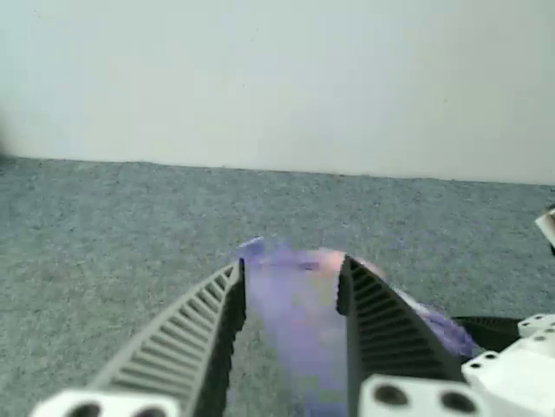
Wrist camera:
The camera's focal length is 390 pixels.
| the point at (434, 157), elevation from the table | 36mm |
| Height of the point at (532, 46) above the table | 204mm |
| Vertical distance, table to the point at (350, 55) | 170mm |
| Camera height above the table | 347mm |
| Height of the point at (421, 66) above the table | 165mm |
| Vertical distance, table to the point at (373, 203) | 0mm |
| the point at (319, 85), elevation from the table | 129mm |
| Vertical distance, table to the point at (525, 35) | 215mm |
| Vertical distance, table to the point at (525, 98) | 137mm |
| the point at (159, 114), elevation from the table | 75mm |
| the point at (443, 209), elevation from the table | 0mm |
